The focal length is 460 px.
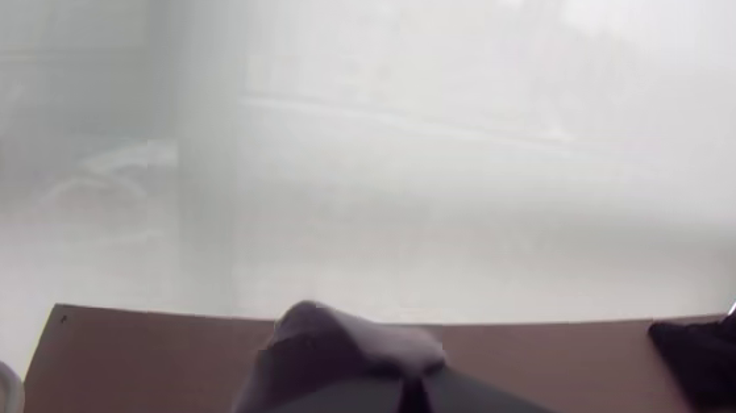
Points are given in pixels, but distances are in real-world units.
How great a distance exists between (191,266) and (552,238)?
56.8cm

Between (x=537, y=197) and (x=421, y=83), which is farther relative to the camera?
(x=537, y=197)

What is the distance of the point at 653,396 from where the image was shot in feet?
1.676

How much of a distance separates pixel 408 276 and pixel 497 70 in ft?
1.106

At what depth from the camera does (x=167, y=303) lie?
25.70 inches

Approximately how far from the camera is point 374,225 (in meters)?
0.641

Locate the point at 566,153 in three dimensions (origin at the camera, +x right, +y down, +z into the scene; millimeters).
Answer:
(292, -84, 627)

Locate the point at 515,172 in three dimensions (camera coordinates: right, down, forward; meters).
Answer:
(0.211, -0.051, 0.632)

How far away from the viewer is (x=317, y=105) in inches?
21.48

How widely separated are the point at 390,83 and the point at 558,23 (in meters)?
0.238

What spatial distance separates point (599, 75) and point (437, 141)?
25.7 centimetres

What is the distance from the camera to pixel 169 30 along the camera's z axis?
0.470 metres

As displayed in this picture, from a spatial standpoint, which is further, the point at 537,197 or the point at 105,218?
the point at 537,197

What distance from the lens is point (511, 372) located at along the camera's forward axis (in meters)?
0.525

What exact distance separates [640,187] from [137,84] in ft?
2.551

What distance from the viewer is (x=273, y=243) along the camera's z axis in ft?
2.074

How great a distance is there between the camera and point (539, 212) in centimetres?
67.3

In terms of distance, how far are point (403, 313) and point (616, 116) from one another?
466mm

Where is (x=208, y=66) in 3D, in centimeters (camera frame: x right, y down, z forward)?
(-19.0, -16.8, 49.9)

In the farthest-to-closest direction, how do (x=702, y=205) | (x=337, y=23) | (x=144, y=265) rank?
(x=702, y=205) → (x=144, y=265) → (x=337, y=23)

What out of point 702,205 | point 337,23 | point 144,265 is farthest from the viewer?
point 702,205

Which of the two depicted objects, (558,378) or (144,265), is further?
(144,265)

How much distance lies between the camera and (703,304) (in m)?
0.894
